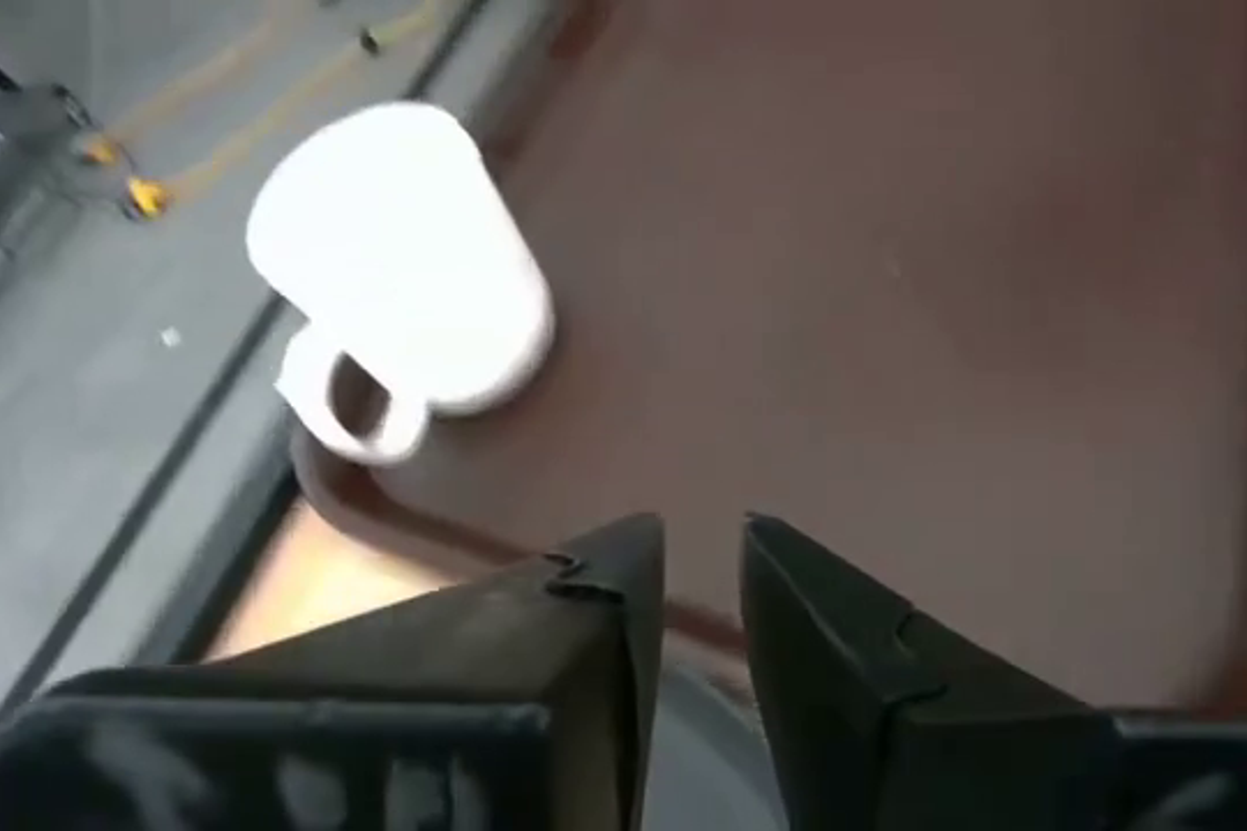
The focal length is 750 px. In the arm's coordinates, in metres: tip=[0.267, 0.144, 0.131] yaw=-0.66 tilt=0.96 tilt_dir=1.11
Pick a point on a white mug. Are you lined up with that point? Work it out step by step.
White mug: at (386, 245)
Where the gripper would land if lowered vertically: (776, 738)
Offset right in the picture ≈ -0.099 m
Offset up in the picture ≈ 0.137 m
Picture right, in the arm's axes = (cos(yaw), sin(yaw)) = (cos(-0.66), sin(-0.66)) = (0.790, -0.613)
Picture up, in the arm's axes = (-sin(yaw), cos(yaw)) = (0.613, 0.790)
Move = offset right × picture right + offset up × picture up = -0.099 × (0.790, -0.613) + 0.137 × (0.613, 0.790) = (0.006, 0.169) m
Target = tip + move = (0.267, 0.144) + (0.006, 0.169) = (0.273, 0.313) m
Length of the move = √(0.006² + 0.169²) = 0.169 m
Lined up (within 0.02 m)? 0.169 ≥ 0.02, so no
